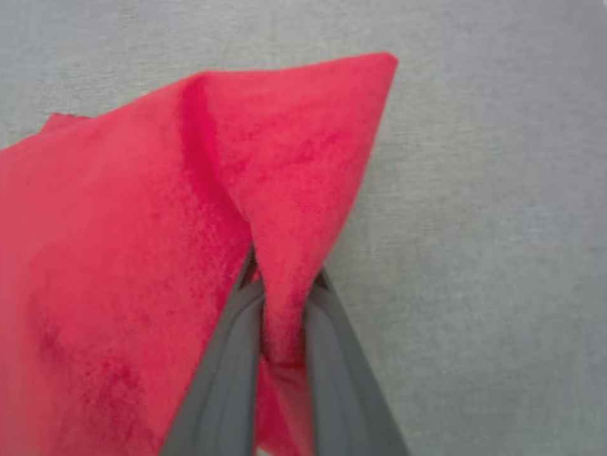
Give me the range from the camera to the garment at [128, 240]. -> 14.2 centimetres
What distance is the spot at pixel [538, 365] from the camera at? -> 15.5 centimetres
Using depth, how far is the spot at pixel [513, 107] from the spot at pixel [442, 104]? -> 4.2 centimetres
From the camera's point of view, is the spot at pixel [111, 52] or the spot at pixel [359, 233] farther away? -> the spot at pixel [111, 52]
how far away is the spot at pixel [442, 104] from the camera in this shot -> 18.8 centimetres
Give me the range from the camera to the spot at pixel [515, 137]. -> 18.3 centimetres
